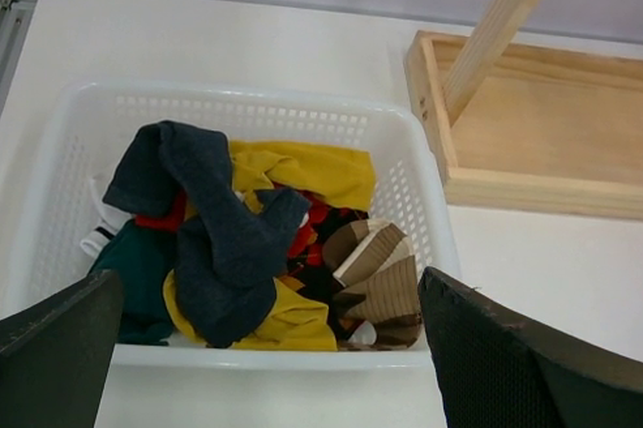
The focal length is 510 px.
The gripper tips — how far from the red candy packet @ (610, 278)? I don't see the red candy packet anywhere in the frame.
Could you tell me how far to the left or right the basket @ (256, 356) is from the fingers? Maybe 6 millimeters to the left.
